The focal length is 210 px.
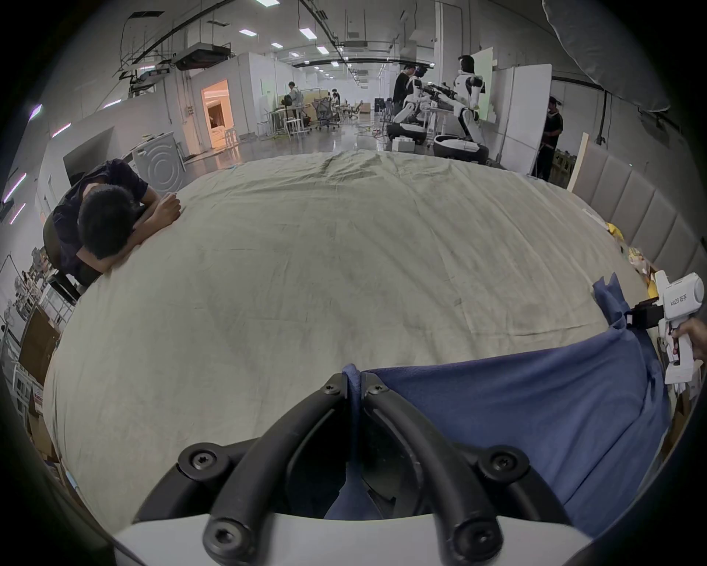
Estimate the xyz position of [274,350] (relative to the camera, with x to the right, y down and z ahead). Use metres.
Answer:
(-0.074, 0.062, 0.180)

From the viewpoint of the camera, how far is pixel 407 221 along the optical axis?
1.076ft

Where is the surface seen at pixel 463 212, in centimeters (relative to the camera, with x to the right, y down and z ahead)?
(21.5, -14.0, 35.9)

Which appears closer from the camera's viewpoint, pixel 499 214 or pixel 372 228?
pixel 372 228

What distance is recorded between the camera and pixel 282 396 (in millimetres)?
151

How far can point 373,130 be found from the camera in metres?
4.02

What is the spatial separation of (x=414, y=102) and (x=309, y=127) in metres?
3.23

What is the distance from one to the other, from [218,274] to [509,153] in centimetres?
360.8

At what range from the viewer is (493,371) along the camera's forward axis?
14.0 centimetres

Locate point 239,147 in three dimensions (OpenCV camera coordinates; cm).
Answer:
(-290.5, -346.6, 409.0)

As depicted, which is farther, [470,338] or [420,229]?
[420,229]

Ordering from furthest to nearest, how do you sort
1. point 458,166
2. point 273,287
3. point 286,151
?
1. point 286,151
2. point 458,166
3. point 273,287

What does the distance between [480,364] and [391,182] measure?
43.8cm

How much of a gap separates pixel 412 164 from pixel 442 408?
651 mm

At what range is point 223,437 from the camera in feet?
0.40

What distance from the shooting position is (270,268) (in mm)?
258

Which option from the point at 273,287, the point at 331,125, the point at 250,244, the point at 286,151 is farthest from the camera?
the point at 331,125

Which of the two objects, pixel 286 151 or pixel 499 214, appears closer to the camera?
pixel 499 214

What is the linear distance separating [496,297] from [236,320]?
30.0 centimetres

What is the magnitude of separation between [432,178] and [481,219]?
21.0 cm

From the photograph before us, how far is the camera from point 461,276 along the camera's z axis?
0.789ft

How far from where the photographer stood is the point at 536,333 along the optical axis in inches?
7.06

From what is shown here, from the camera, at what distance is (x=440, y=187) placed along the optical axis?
44.6 centimetres
